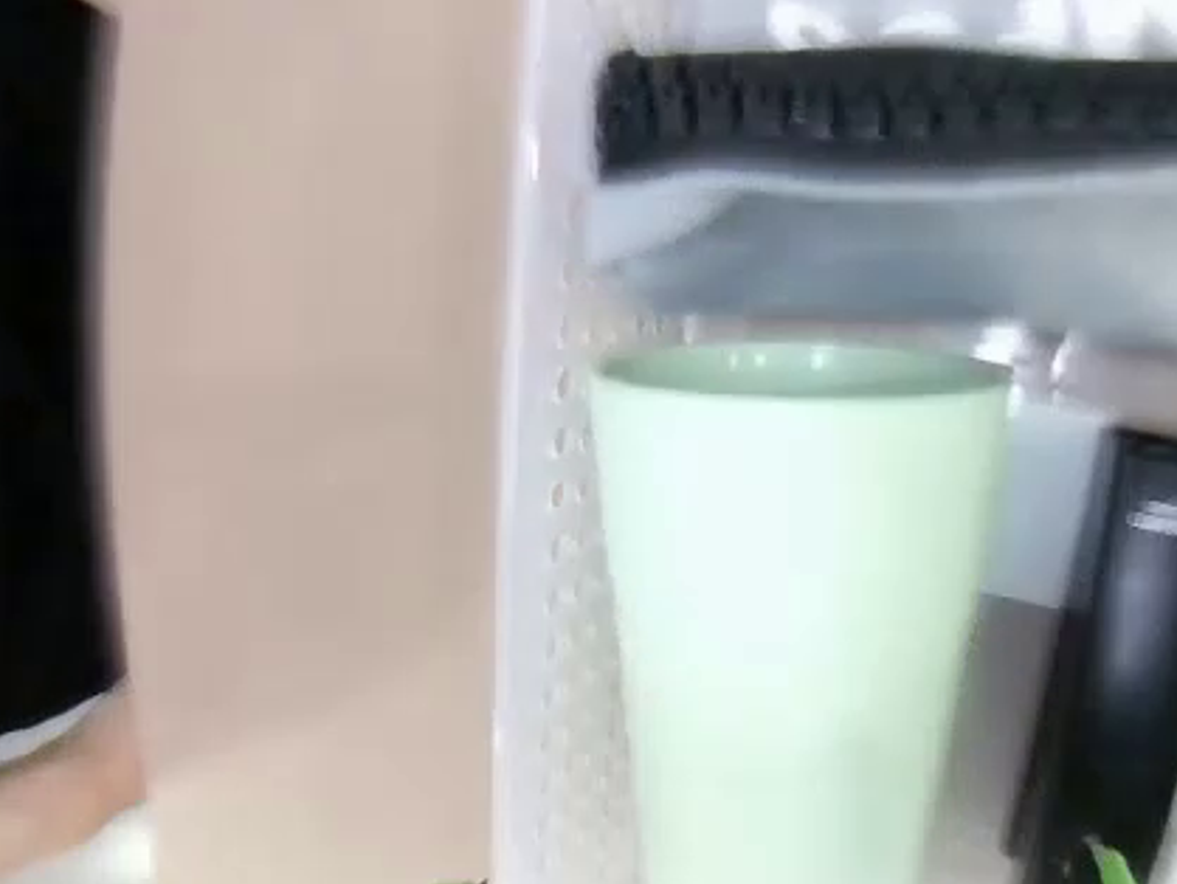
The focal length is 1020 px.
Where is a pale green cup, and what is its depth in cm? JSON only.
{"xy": [795, 491], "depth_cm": 17.2}
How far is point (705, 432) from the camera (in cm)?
17.3
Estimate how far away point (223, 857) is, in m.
0.39
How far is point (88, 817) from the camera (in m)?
0.43
